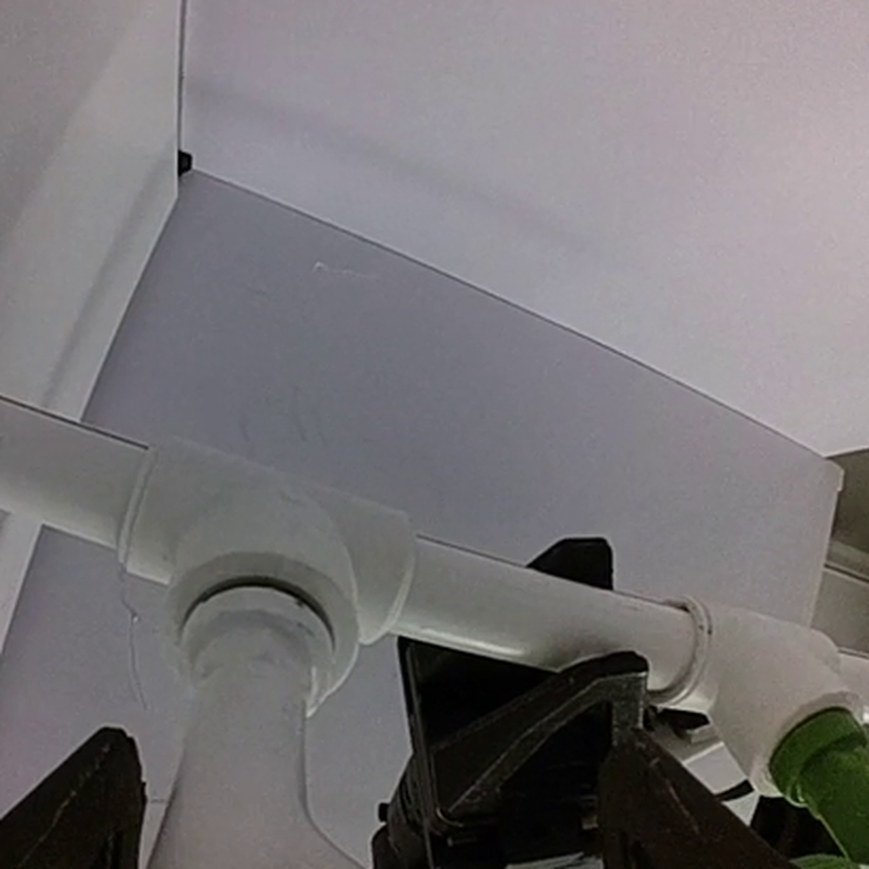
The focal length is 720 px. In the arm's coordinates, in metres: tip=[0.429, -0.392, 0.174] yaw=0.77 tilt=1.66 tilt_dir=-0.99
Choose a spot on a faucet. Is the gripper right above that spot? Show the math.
Faucet: at (252, 749)
Where the gripper would land: (381, 761)
Error right in the picture ≈ -0.001 m
Error up in the picture ≈ 0.002 m
Picture right, in the arm's axes = (cos(yaw), sin(yaw)) = (cos(0.77), sin(0.77)) = (0.718, 0.696)
Picture up, in the arm's axes = (-sin(yaw), cos(yaw)) = (-0.696, 0.718)
Move = error right · picture right + error up · picture up = -0.001 · (0.718, 0.696) + 0.002 · (-0.696, 0.718) = (-0.002, 0.001) m
Target = tip + move = (0.429, -0.392) + (-0.002, 0.001) = (0.427, -0.391) m
Distance to move = √((-0.002)² + 0.001²) = 0.002 m
Lined up (within 0.02 m)? 0.002 < 0.02, so yes
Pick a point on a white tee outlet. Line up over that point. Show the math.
White tee outlet: at (275, 557)
Where the gripper would land: (381, 761)
Error right in the picture ≈ -0.009 m
Error up in the picture ≈ -0.040 m, after correcting for the viewing angle (in raw pixels, the point is above the landing spot)
Picture right, in the arm's axes = (cos(yaw), sin(yaw)) = (cos(0.77), sin(0.77)) = (0.718, 0.696)
Picture up, in the arm's axes = (-sin(yaw), cos(yaw)) = (-0.696, 0.718)
Move = error right · picture right + error up · picture up = -0.009 · (0.718, 0.696) + (-0.040) · (-0.696, 0.718) = (0.021, -0.035) m
Target = tip + move = (0.429, -0.392) + (0.021, -0.035) = (0.450, -0.427) m
Distance to move = √(0.021² + (-0.035)²) = 0.041 m
Lined up before moving (within 0.02 m)? 0.041 ≥ 0.02, so no
